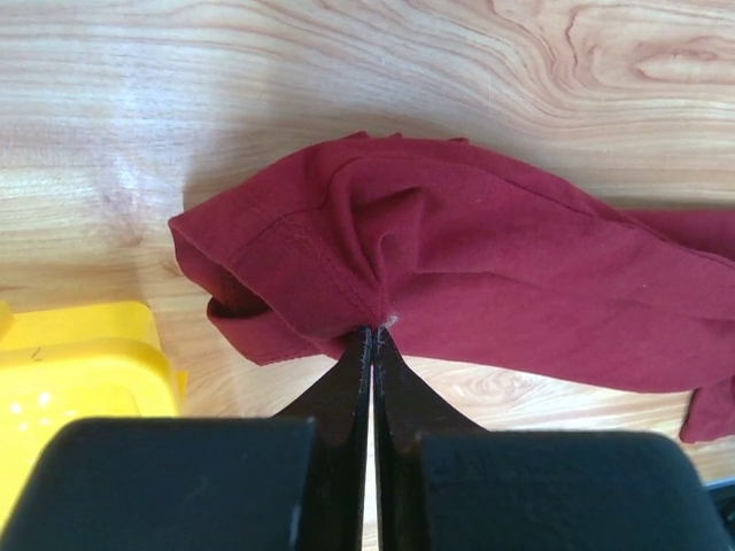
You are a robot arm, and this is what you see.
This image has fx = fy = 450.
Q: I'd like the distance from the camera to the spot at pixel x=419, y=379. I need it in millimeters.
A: I'd estimate 101 millimeters.
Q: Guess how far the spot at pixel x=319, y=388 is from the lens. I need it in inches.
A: 3.7 inches, roughly.
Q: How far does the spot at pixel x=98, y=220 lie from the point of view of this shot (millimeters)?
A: It's 179 millimeters away.
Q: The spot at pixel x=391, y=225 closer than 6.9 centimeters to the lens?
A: No.
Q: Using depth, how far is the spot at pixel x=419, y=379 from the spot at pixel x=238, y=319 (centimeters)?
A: It comes to 8.8 centimeters.
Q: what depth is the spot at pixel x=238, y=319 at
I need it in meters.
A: That's 0.164 meters.
